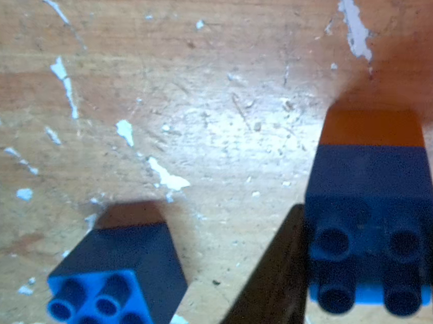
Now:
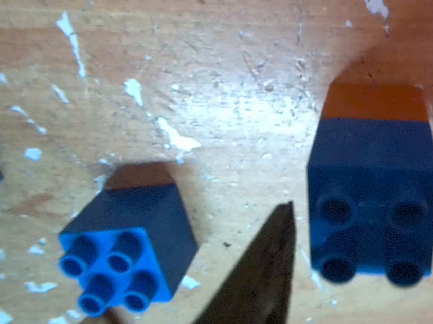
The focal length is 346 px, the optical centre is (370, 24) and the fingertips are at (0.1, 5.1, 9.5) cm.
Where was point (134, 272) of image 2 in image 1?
[122, 315]
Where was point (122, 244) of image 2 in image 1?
[111, 287]
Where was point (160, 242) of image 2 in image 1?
[150, 281]
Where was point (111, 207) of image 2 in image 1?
[102, 246]
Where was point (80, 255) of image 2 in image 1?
[69, 299]
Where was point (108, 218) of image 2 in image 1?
[98, 258]
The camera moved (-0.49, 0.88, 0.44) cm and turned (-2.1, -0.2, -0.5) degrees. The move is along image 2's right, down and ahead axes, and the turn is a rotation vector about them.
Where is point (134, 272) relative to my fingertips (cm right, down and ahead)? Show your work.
Match in image 1: (122, 315)
Lens distortion: small, but non-square pixels can throw off triangulation
Depth ~ 12.0 cm
Right of the camera ~ -8.2 cm
Down from the camera ~ 8.1 cm
Offset = (right, down, depth) - fingertips = (-8.2, 8.1, 12.0) - (0.1, 5.1, 9.5) = (-8.3, 3.0, 2.5) cm
If I closed now, would that point be between the fingertips? no
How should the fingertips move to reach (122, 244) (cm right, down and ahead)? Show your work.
Match in image 1: (111, 287)
Lens distortion: small, but non-square pixels can throw off triangulation
Depth ~ 11.4 cm
Right of the camera ~ -8.2 cm
Down from the camera ~ 6.8 cm
Offset = (right, down, depth) - fingertips = (-8.2, 6.8, 11.4) - (0.1, 5.1, 9.5) = (-8.3, 1.7, 1.9) cm
If I closed now, would that point be between the fingertips? no
